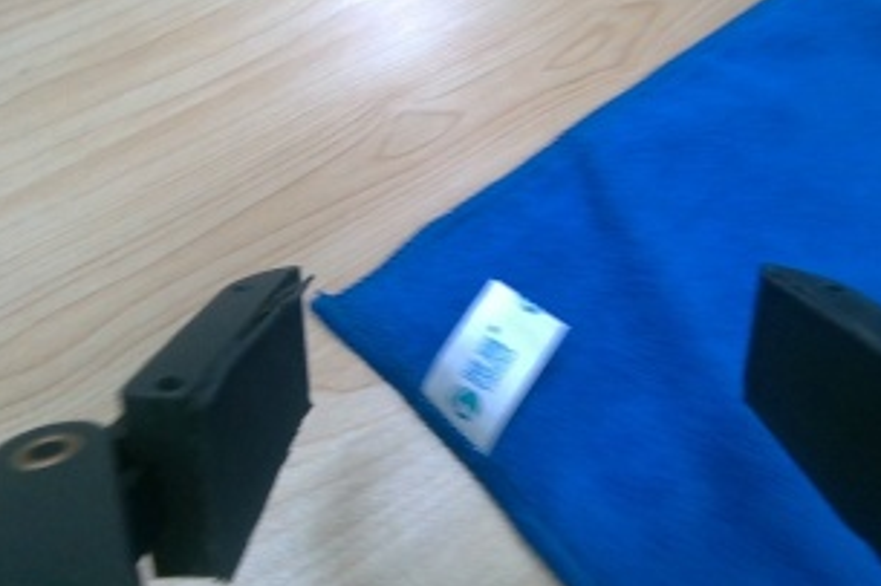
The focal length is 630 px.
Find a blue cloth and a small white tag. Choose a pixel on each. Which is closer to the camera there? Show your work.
Blue cloth: pixel (839, 145), depth ≈ 20.4 cm
Small white tag: pixel (506, 333), depth ≈ 16.1 cm
Compare the depths: 16.1 < 20.4
Closer: small white tag
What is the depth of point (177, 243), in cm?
17.1
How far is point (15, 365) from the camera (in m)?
0.151
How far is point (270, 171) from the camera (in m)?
0.186
